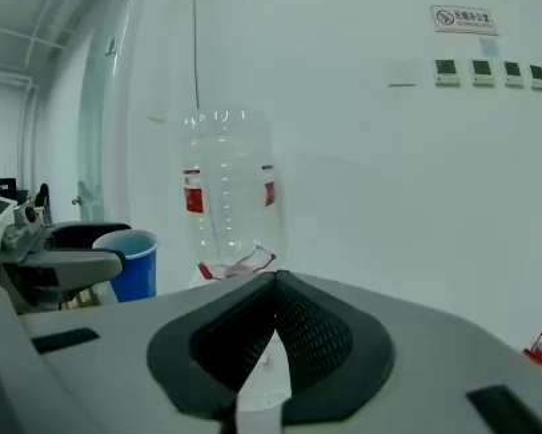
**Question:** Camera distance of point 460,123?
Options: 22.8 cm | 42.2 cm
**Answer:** 42.2 cm

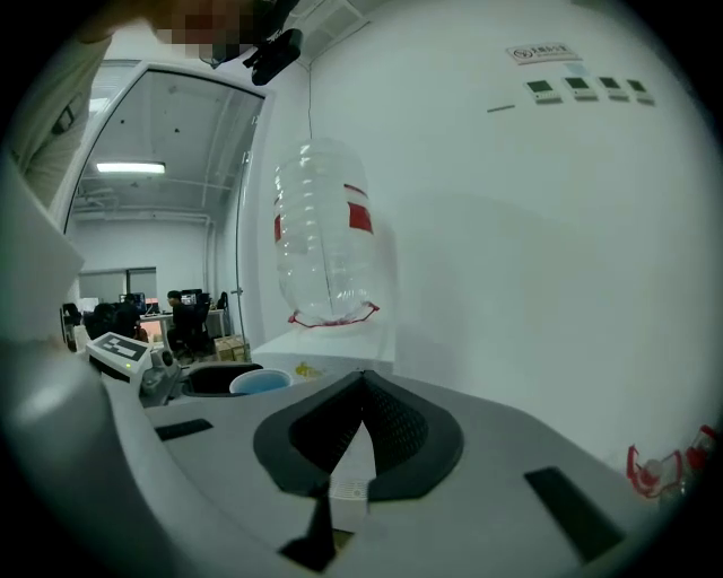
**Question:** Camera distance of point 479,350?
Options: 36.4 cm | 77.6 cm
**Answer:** 36.4 cm

